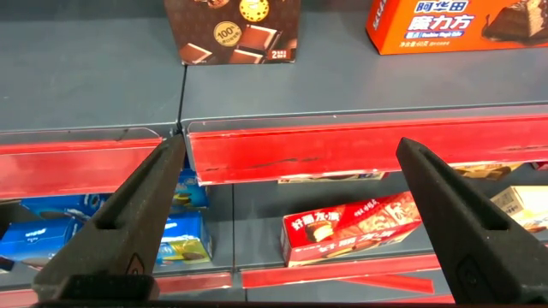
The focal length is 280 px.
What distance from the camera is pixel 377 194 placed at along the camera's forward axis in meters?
0.593

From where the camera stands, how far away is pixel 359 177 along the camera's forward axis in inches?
24.01

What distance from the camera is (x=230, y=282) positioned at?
52.8 cm

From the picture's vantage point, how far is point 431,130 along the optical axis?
198mm

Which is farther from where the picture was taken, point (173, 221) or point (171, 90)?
point (173, 221)

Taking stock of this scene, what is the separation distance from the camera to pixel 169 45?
0.239 metres

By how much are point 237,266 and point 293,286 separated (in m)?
0.185

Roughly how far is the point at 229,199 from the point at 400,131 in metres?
0.448

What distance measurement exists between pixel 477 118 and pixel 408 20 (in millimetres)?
87

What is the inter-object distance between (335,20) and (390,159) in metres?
0.143

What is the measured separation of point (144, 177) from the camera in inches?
3.73

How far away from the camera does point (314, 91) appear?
0.206 metres

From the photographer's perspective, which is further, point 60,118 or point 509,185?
point 509,185

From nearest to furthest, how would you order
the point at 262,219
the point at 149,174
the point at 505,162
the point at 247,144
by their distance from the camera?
the point at 149,174 < the point at 247,144 < the point at 505,162 < the point at 262,219

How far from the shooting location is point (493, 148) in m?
0.211

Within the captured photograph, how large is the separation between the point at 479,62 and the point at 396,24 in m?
0.081

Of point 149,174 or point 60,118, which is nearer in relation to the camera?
point 149,174

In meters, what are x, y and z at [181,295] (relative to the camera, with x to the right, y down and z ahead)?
(-0.173, 0.272, 0.529)

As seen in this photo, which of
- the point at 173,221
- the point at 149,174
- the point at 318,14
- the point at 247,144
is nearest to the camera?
the point at 149,174

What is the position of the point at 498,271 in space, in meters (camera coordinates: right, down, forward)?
(0.055, 0.029, 0.068)

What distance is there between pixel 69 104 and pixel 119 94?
0.034 meters

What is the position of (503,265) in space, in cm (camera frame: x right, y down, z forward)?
(5.5, 2.7, 6.6)

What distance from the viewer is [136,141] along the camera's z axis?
7.33 inches
